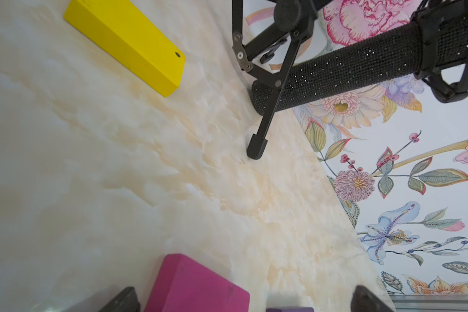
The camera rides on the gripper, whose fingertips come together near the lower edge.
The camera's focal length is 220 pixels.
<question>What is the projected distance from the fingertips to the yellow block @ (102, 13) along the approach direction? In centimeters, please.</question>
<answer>7.1 cm</answer>
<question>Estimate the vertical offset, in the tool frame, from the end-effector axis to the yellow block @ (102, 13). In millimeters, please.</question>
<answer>up 106 mm</answer>
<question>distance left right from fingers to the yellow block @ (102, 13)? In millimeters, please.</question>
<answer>left 72 mm</answer>
